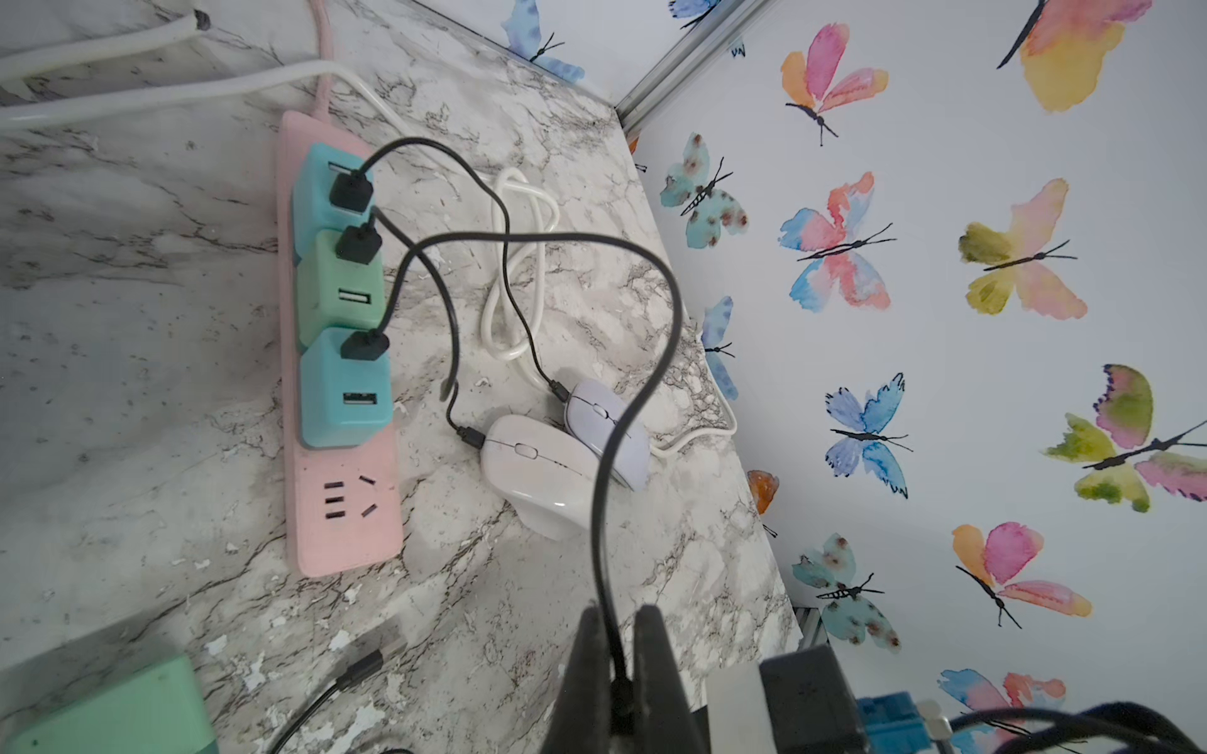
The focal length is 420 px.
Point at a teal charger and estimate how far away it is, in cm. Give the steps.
Position in the image: (346, 396)
Endpoints: (300, 389), (390, 384)
Apparent size = √((390 − 300)² + (389 − 384)²) = 90 px
Real size ≈ 3.7 cm
Distance from the camera = focal length × real size / apparent size = 420 × 3.7 / 90 = 17.3 cm
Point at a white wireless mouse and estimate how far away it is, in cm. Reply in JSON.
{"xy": [538, 467], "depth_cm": 29.0}
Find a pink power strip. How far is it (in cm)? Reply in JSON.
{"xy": [341, 482], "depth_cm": 19.9}
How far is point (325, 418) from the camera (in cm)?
16.7
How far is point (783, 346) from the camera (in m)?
0.580
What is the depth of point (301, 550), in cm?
18.1
